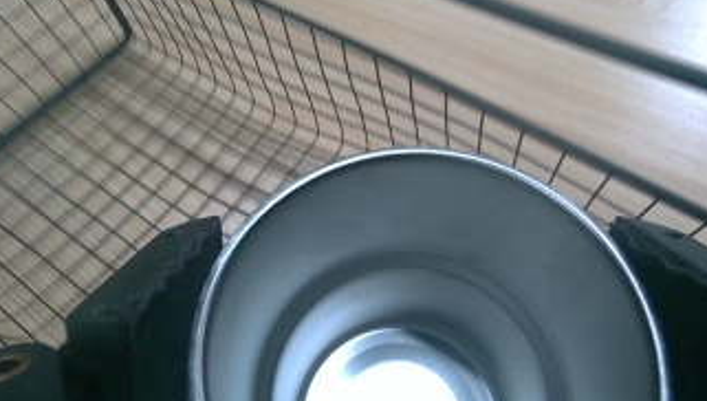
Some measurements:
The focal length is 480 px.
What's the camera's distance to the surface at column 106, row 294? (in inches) The depth is 2.7 in.
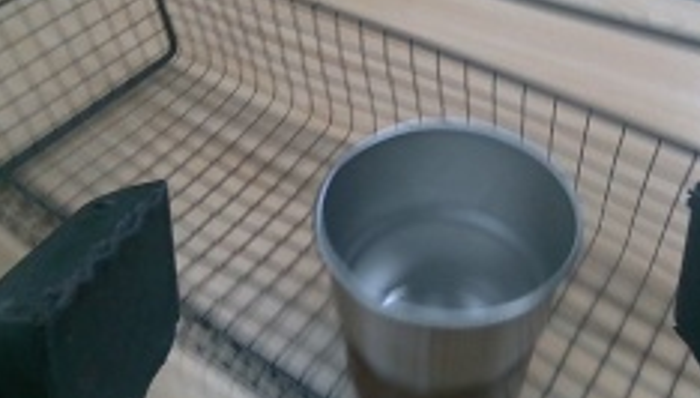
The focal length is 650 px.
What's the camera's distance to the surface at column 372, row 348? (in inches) The depth is 8.0 in.
